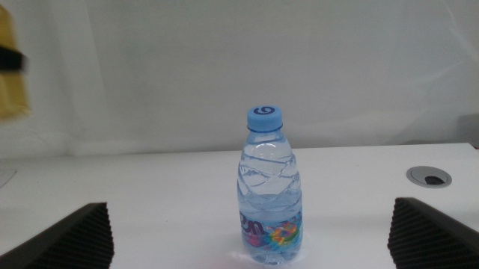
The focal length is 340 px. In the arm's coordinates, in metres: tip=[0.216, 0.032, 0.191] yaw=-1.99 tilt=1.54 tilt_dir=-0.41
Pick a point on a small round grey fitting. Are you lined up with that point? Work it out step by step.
Small round grey fitting: at (429, 175)
Going straight down, the gripper lands: below the image
Gap right in the image ≈ 0.249 m
Gap up in the image ≈ 0.331 m
Image right, in the arm's axes = (cos(yaw), sin(yaw)) = (cos(-1.99), sin(-1.99)) = (-0.407, -0.913)
Image up, in the arm's axes = (-sin(yaw), cos(yaw)) = (0.913, -0.407)
Move = gap right × image right + gap up × image up = 0.249 × (-0.407, -0.913) + 0.331 × (0.913, -0.407) = (0.201, -0.362) m
New position = tip + move = (0.216, 0.032) + (0.201, -0.362) = (0.417, -0.330) m
Length of the move = √(0.201² + (-0.362)²) = 0.414 m
Lined up (within 0.02 m)? 0.414 ≥ 0.02, so no
